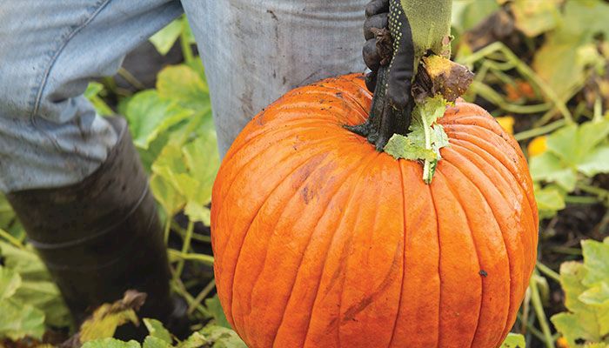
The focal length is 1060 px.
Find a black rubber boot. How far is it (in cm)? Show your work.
Pixel: (103, 236)
Edge pixels: (75, 185), (176, 333)
Apparent size = √((176 - 75)² + (333 - 185)²) = 179 px
Real size ≈ 24.7 cm
Depth = focal length × real size / apparent size = 1060 × 24.7 / 179 = 146.3 cm
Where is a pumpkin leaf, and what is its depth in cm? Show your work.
Pixel: (422, 137)
Edge pixels: (423, 180), (438, 95)
Apparent size = √((438 - 423)² + (180 - 95)²) = 86 px
Real size ≈ 9.2 cm
Depth = focal length × real size / apparent size = 1060 × 9.2 / 86 = 113.4 cm
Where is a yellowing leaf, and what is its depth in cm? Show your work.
Pixel: (111, 317)
Edge pixels: (80, 337), (145, 295)
Apparent size = √((145 - 80)² + (337 - 295)²) = 77 px
Real size ≈ 10.1 cm
Depth = focal length × real size / apparent size = 1060 × 10.1 / 77 = 139.0 cm
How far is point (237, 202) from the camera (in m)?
1.175
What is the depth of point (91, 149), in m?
1.380
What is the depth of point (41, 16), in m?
1.235
